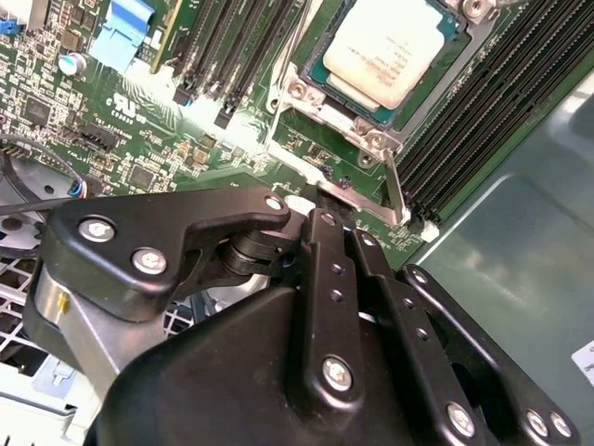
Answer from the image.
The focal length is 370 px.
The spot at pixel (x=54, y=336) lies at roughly 76 millimeters from the camera.
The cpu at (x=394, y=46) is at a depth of 161 millimeters.
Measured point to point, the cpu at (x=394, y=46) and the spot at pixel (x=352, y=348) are 140 millimeters apart.
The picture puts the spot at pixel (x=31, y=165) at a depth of 216 millimeters.
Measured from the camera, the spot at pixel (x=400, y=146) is 189 millimeters away.
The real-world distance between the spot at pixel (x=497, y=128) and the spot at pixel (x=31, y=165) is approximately 261 millimeters.
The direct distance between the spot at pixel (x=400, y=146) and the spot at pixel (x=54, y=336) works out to 166 millimeters.
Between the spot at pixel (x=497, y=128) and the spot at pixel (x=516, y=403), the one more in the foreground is the spot at pixel (x=516, y=403).
